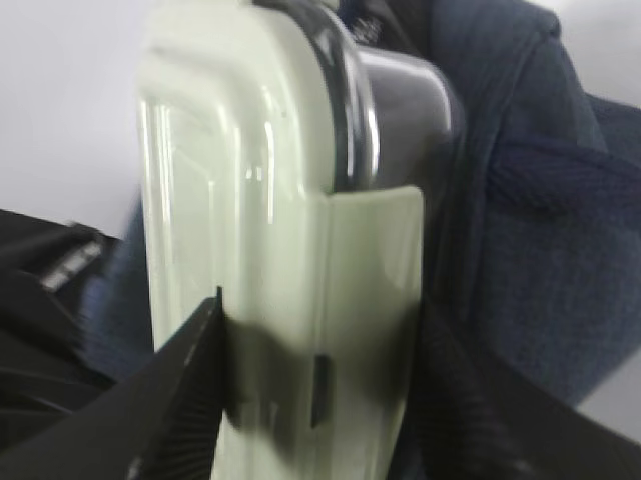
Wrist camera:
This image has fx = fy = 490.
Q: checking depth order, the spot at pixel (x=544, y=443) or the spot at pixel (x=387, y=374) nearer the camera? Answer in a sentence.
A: The spot at pixel (x=544, y=443) is in front.
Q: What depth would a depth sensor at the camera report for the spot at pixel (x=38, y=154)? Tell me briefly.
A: Roughly 70.9 cm.
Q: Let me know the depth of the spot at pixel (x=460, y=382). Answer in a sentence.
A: It's about 8.0 cm away.
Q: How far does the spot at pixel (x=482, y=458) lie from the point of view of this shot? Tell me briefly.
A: Depth: 6.8 cm.
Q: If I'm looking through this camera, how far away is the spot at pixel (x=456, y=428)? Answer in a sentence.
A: The depth is 8.0 cm.
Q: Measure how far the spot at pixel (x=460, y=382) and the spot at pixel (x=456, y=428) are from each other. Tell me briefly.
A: Around 0.8 cm.
